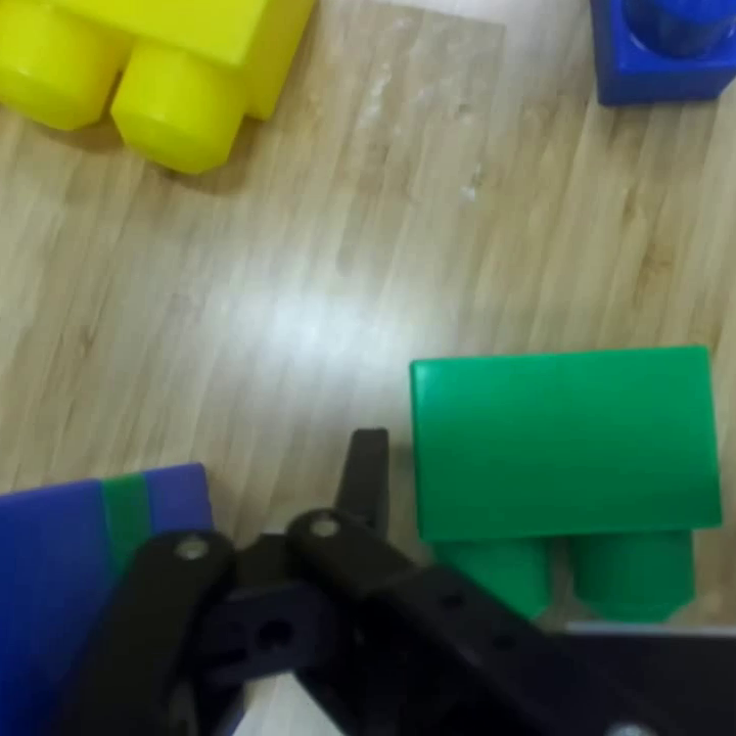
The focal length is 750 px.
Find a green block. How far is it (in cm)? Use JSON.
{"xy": [565, 446], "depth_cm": 15.1}
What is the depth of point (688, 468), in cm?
15.1
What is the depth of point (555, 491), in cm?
15.1
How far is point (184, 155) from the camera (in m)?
0.176
